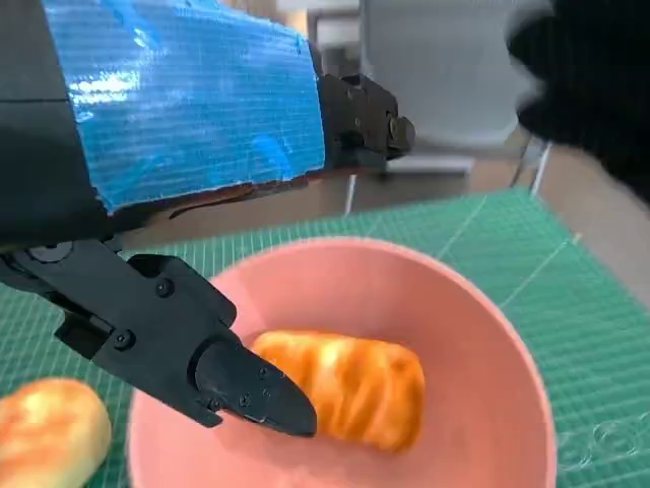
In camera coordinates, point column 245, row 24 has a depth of 6.6 cm.
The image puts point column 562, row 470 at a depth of 24.5 cm.
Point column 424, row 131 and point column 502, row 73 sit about 22.6 cm from each other.
